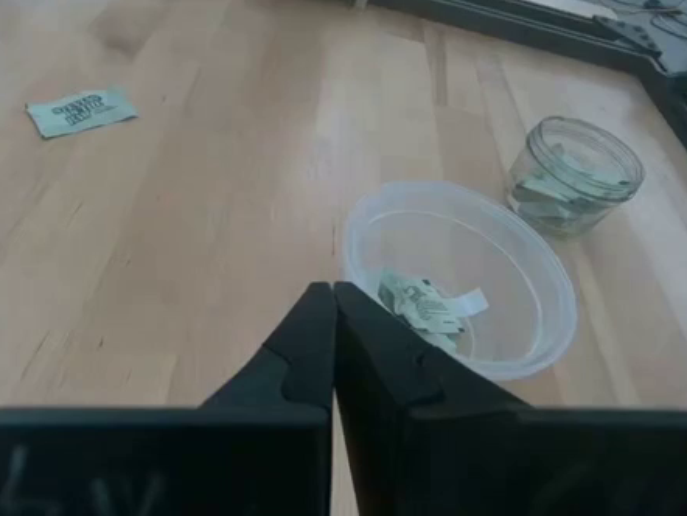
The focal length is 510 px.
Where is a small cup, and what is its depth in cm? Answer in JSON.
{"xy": [577, 173], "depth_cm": 30.3}
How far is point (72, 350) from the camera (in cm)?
21.9
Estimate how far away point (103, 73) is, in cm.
35.6
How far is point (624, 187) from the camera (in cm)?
30.5
